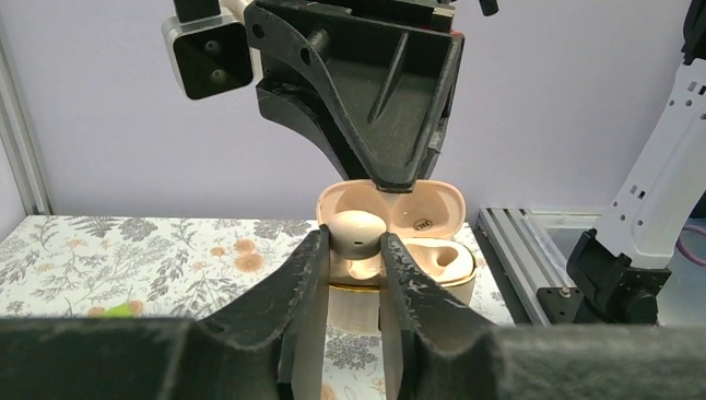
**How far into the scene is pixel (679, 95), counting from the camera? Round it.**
40cm

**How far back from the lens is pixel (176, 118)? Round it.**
71cm

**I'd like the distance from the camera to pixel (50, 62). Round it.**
66cm

